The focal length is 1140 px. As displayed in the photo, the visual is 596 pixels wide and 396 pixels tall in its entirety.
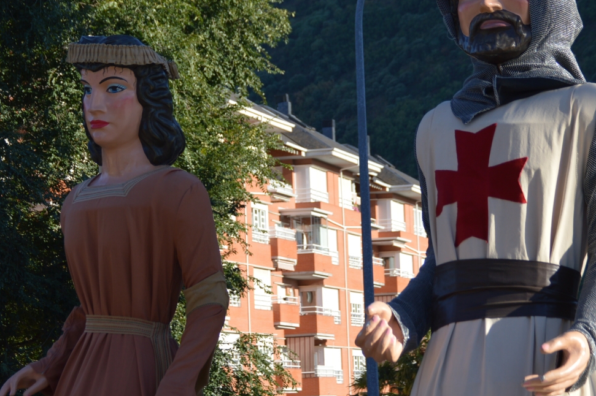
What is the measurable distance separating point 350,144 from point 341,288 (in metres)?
20.0

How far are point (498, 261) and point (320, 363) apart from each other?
164ft

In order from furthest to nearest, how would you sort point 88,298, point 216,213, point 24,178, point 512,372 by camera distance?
point 216,213, point 24,178, point 88,298, point 512,372

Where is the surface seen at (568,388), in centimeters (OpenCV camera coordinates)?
(70, 49, 301)

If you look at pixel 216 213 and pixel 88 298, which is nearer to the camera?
pixel 88 298

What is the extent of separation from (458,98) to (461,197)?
35 centimetres

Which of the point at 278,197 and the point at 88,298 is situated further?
the point at 278,197

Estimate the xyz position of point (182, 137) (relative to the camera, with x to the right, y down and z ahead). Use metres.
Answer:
(-0.51, -0.27, 5.05)

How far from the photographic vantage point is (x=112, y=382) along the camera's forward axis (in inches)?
175

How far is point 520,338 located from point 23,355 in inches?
462

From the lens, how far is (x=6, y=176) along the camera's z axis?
13.0 meters

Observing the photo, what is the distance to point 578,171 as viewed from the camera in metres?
3.33

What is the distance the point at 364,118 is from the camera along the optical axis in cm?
1554

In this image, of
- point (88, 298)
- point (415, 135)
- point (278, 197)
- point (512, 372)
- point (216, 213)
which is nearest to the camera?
point (512, 372)

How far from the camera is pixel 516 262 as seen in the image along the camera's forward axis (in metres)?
3.26

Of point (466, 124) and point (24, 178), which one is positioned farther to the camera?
point (24, 178)

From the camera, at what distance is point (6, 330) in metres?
13.5

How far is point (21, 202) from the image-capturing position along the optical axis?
45.7 ft

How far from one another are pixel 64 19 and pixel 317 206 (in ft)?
131

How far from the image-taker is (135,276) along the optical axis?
4577 mm

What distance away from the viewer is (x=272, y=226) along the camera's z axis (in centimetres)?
5011

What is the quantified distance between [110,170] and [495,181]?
2049 millimetres

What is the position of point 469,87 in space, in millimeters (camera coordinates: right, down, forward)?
(530, -341, 3553)
